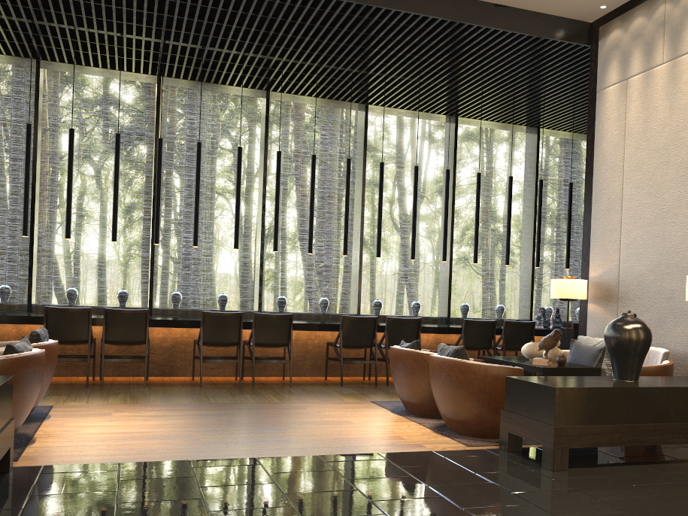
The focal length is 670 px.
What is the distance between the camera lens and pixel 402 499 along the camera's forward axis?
10.9 feet

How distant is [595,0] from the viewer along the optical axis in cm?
703

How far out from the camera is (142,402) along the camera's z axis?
19.8 ft

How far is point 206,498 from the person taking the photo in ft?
10.5

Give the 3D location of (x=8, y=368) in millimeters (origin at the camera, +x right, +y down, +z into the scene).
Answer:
(-2031, 668, 4004)

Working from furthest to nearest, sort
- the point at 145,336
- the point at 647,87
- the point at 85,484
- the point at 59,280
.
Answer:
the point at 59,280, the point at 145,336, the point at 647,87, the point at 85,484

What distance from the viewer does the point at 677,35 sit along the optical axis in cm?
636

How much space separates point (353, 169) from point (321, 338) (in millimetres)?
2865

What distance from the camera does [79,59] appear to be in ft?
29.2

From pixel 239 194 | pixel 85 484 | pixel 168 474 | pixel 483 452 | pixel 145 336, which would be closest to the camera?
pixel 85 484

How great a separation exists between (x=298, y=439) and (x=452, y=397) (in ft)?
3.95

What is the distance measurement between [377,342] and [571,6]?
4366 mm

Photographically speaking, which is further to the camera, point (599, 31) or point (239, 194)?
point (239, 194)

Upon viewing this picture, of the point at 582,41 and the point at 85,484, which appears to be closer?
the point at 85,484

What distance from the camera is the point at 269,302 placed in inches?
894

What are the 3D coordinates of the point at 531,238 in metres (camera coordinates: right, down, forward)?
(3.09, -0.31, 10.96)

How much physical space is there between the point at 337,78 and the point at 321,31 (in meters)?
1.53

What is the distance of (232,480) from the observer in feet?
11.6

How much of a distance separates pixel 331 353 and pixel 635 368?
4597 millimetres

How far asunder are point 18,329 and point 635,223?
670 cm

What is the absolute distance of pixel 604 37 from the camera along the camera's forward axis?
7.36 m

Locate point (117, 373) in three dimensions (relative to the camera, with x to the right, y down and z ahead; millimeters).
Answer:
(-2649, 1352, 7729)

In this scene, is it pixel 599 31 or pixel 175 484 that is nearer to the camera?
pixel 175 484
